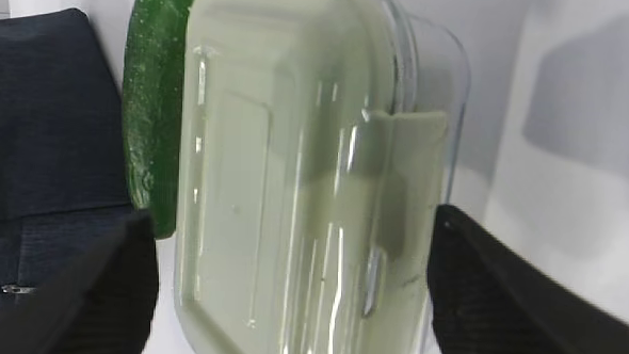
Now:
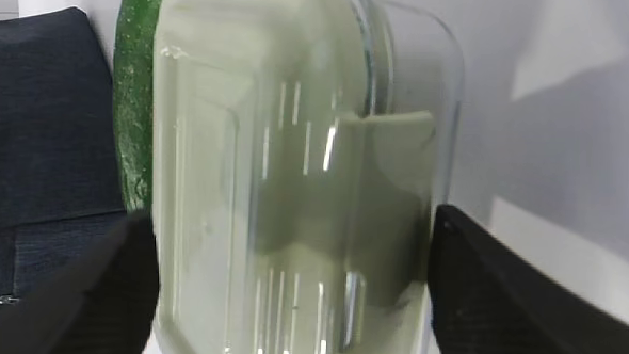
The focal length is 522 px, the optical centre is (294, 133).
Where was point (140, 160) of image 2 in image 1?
[147, 154]
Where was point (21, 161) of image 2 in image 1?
[28, 155]
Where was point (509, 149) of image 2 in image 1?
[501, 138]
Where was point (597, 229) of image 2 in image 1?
[576, 204]
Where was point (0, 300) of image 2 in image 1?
[4, 289]
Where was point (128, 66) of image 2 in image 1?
[139, 64]
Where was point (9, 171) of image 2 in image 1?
[16, 164]
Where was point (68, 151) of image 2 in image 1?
[73, 146]
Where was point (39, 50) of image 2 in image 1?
[44, 49]
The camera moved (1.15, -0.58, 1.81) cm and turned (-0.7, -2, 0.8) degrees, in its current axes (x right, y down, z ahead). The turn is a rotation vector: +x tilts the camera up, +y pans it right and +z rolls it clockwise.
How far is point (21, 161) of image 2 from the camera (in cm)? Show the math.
Match in image 1: (28, 155)
Lens distortion: small
With the camera's turn undone = (28, 155) rotated by (0.7, 2, -0.8) degrees = (51, 152)
Parallax in x = 51 − 21 = 30 px
Pixels from centre = 51 − 294 = -243 px
Depth = (focal length × move right − pixels from centre × move ahead) ÷ parallax = (522 × 1.15 − (-243) × 1.81) ÷ 30 = (600.3 − (-439.83)) ÷ 30 = 1040.13 ÷ 30 = 34.7 cm
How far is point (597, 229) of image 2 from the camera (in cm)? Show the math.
Match in image 1: (576, 204)
Lens distortion: small
With the camera's turn undone = (576, 204) rotated by (0.7, 2, -0.8) degrees = (600, 195)
Parallax in y = 195 − 229 = -34 px
Pixels from centre = 195 − 133 = 62 px
Depth = (focal length × move down − pixels from centre × move ahead) ÷ parallax = (522 × (-0.58) − 62 × 1.81) ÷ (-34) = (-302.76 − 112.22) ÷ (-34) = -414.98 ÷ (-34) = 12.2 cm
